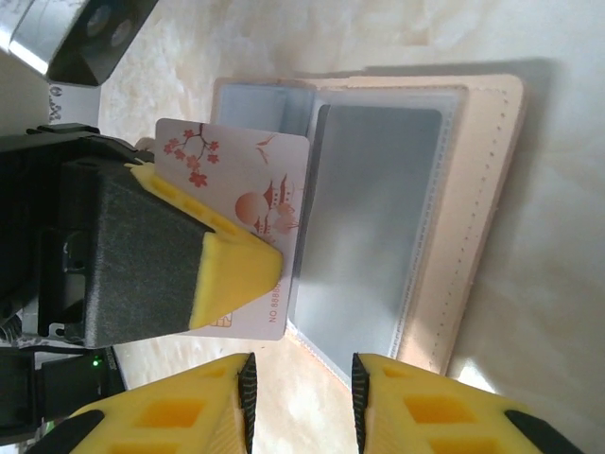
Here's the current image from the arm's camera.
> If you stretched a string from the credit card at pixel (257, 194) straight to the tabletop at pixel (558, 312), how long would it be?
I'd say 97 mm.
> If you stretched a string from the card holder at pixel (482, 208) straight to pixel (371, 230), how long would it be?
I'd say 34 mm.
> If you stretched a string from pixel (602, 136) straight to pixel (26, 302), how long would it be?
I'd say 160 mm.
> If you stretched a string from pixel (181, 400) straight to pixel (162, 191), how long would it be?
I'd say 71 mm.
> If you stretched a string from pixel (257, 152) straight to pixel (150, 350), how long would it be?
I'd say 250 mm.
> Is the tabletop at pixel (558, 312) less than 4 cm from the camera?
no
